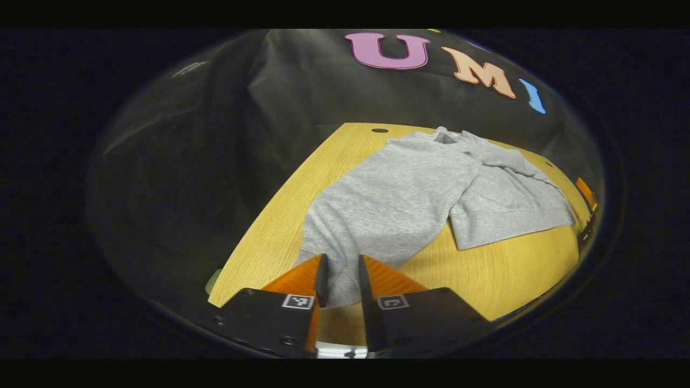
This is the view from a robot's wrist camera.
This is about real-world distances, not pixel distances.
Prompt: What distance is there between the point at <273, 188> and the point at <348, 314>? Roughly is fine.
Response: I get 0.75 m.

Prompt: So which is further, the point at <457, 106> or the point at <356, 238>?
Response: The point at <457, 106> sits farther back.

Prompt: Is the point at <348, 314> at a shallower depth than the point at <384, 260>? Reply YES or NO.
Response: YES

